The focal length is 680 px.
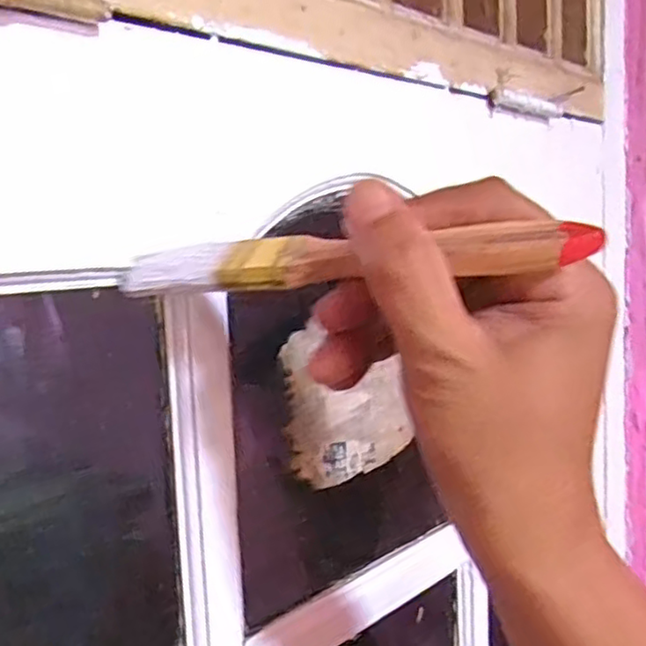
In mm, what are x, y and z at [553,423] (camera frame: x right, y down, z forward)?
(68, 30, 202)

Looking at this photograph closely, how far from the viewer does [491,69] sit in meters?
0.43

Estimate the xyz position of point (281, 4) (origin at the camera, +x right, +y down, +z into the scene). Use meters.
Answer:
(-0.018, -0.140, 0.299)

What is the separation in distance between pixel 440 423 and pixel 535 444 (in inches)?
1.12

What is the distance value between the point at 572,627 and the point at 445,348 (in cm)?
9.8

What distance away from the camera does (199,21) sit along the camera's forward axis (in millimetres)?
275

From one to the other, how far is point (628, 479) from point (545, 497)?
1.561 feet

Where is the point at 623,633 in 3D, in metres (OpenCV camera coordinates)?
(0.093, 0.096, 0.210)

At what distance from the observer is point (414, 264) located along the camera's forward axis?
0.20 m

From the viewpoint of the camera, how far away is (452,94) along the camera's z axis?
0.41m

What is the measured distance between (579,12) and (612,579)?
0.49 metres

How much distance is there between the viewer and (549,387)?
0.657 feet

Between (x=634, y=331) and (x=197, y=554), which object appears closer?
(x=197, y=554)

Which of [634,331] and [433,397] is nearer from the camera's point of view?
[433,397]

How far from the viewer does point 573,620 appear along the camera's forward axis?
0.21m

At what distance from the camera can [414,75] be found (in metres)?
0.38

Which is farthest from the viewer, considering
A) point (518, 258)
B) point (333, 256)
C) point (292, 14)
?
point (292, 14)

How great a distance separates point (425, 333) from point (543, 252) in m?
0.04

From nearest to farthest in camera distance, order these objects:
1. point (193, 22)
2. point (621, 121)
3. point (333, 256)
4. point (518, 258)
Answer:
point (518, 258)
point (333, 256)
point (193, 22)
point (621, 121)

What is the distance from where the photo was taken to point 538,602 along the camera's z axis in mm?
214

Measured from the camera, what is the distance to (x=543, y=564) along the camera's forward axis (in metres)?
0.21

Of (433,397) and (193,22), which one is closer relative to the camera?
(433,397)

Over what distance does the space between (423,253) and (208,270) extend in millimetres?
81
